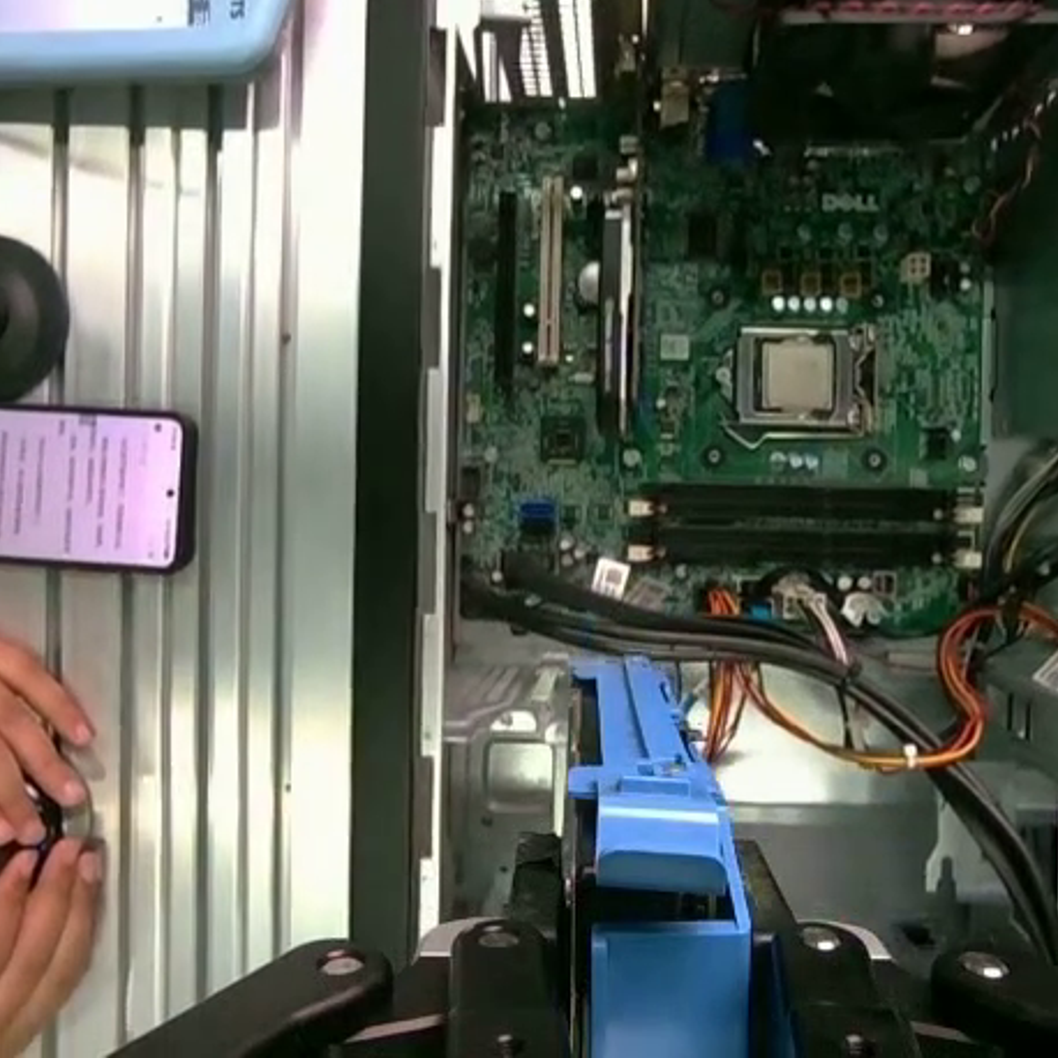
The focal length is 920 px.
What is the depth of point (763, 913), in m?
0.12
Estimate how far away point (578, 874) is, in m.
0.12
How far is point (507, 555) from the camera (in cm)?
41.9
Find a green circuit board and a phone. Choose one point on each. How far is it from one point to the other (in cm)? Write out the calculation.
Green circuit board: at (851, 239), depth ≈ 42.7 cm
Phone: at (35, 486), depth ≈ 44.5 cm
Difference across the image ≈ 41.1 cm
Depth difference = 44.5 - 42.7 = 1.8 cm
Straight-line distance = sqrt(difference across the image^2 + depth difference^2) = sqrt(41.1^2 + 1.8^2) = 41.1 cm
